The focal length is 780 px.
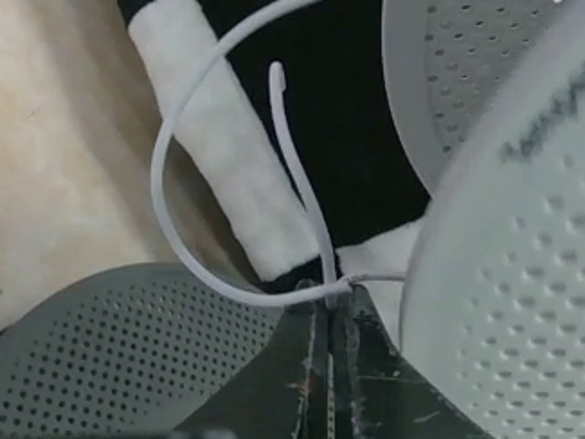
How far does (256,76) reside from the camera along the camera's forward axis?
1.192 ft

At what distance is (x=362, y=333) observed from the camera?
113mm

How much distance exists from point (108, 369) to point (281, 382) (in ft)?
0.68

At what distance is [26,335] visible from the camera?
27.3cm

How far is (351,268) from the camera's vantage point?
370 millimetres

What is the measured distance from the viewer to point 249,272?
425mm

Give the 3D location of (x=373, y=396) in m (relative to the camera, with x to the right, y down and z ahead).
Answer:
(0.009, 0.020, 0.089)

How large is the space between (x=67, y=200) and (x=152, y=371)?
117mm

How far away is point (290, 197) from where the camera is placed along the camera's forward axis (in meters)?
0.37

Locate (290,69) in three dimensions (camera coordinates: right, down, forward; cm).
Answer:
(0.0, -6.9, 35.4)

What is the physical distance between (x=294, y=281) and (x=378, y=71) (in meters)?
0.11

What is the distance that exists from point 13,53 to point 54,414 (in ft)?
0.66

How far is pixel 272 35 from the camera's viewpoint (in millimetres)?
355

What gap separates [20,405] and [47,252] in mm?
112

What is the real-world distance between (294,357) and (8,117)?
1.018 ft

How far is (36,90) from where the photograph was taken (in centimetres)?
39.1

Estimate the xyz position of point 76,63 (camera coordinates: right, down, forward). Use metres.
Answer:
(-0.113, -0.082, 0.414)

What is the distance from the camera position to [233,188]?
1.264 ft
